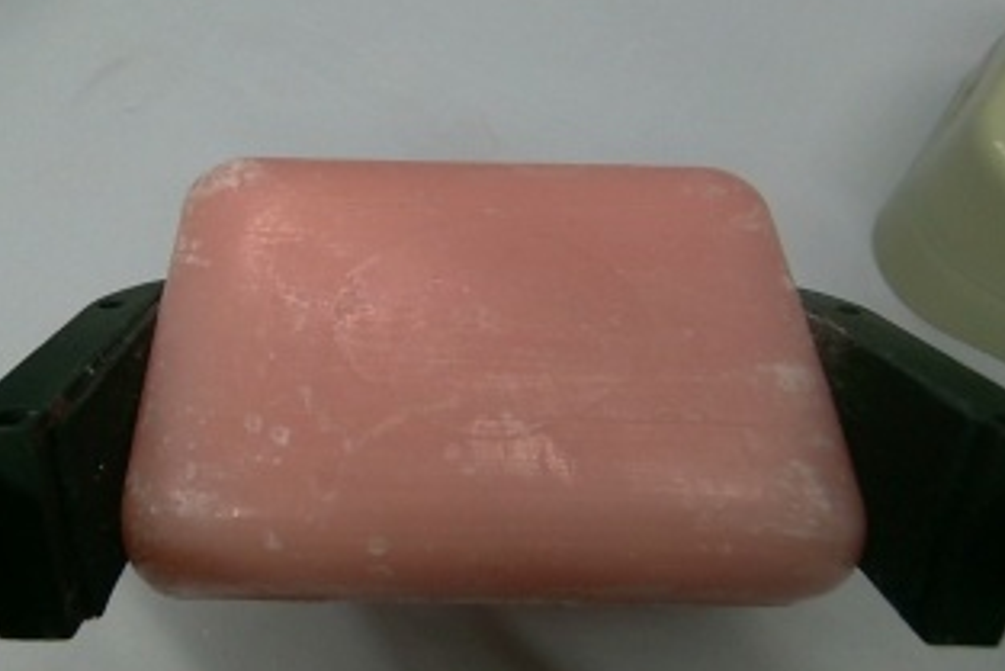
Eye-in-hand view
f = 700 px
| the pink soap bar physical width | 0.049 metres |
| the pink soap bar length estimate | 0.071 metres |
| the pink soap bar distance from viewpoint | 0.070 metres |
